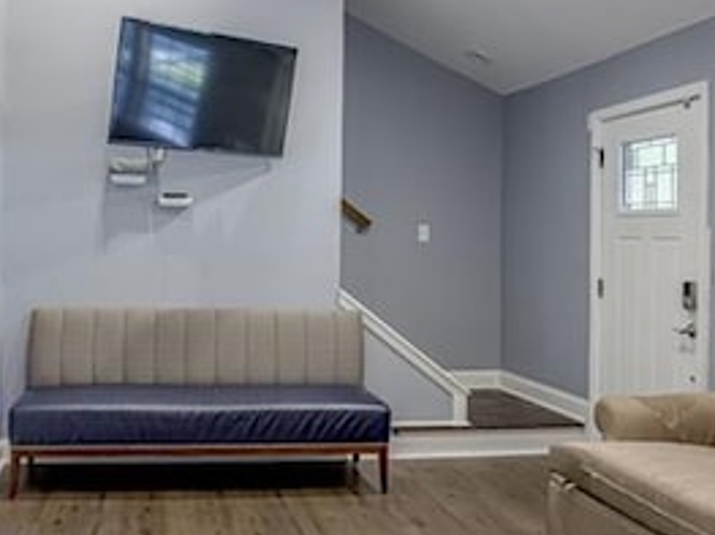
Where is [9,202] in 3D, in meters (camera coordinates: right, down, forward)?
(-1.98, -0.37, 4.32)

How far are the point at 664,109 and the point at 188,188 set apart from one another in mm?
2769

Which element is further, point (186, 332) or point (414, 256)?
point (414, 256)

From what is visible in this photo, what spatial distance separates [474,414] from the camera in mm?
5459

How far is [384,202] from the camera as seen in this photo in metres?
6.37

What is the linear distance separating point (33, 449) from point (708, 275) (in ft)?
11.7

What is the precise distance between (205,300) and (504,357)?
9.42 feet

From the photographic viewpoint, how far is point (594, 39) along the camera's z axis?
16.8 ft

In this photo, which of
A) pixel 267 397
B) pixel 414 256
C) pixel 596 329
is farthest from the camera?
pixel 414 256

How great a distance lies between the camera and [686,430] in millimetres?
3494

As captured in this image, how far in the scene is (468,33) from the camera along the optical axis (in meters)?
5.75

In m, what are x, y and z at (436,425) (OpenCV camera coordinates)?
(0.45, 0.96, 5.02)

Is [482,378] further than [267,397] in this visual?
Yes

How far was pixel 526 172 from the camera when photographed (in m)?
6.30

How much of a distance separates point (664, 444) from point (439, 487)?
4.27 feet

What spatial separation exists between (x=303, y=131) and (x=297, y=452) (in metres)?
1.90

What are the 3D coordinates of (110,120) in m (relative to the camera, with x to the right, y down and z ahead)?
(-1.41, -0.83, 4.37)

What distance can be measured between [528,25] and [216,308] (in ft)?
8.87

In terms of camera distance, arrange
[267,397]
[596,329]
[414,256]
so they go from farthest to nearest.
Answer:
[414,256] > [596,329] > [267,397]

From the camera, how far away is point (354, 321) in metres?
4.72

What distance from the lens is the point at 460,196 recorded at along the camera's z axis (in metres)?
6.56

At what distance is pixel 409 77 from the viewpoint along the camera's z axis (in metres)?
6.41
